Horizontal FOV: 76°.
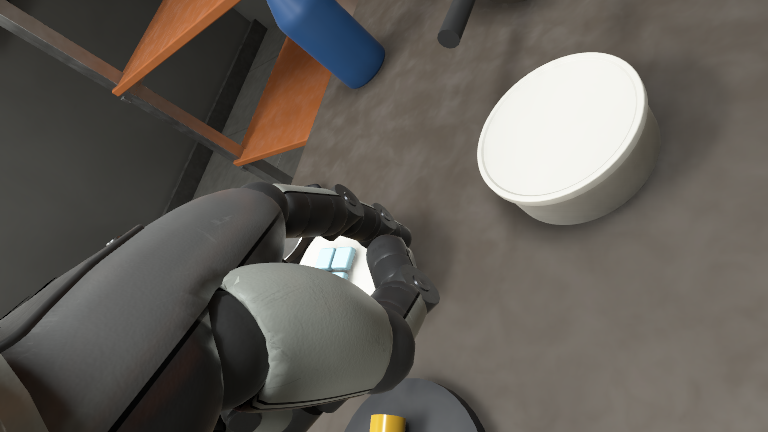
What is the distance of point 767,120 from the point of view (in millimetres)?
375

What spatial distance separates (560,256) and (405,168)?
0.267 m

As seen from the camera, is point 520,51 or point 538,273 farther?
point 520,51

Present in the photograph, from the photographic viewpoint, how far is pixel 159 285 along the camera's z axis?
6.9 cm

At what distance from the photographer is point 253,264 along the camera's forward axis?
0.085 meters

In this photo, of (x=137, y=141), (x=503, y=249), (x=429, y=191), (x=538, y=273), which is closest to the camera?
(x=538, y=273)

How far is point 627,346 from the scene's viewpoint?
1.217ft

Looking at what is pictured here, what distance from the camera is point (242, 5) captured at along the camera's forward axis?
143.62 inches

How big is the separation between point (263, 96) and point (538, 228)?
6.114 feet

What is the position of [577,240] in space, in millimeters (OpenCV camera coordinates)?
(172, 22, 438)

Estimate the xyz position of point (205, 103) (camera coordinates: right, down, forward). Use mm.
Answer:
(-1262, -796, 3475)

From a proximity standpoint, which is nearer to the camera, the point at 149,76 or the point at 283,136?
the point at 283,136

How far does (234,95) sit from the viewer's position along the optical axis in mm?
3564

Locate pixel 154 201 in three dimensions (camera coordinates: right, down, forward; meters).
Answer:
(-1.481, -0.094, 3.170)

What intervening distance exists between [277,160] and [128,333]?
266.1cm

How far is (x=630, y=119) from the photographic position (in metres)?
0.388

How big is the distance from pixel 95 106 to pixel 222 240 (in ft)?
11.238

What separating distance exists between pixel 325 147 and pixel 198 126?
4.054 feet

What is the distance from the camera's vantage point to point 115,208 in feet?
9.854

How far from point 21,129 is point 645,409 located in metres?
3.266

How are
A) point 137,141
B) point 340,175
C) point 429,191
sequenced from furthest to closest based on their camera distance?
point 137,141
point 340,175
point 429,191

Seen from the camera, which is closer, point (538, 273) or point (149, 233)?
point (149, 233)

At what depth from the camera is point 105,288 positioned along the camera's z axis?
2.60 inches
